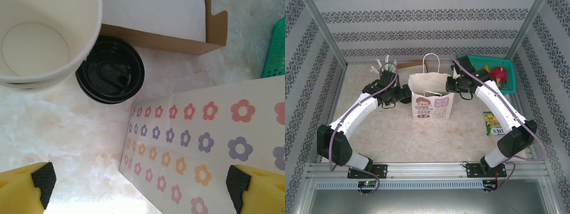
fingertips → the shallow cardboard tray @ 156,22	250mm.
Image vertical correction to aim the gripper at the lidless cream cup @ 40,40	Up.
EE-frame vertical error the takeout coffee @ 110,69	Up by 15mm.
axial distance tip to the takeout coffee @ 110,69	168mm.
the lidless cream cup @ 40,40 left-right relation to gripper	Left.
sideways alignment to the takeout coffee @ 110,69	Left by 42mm.
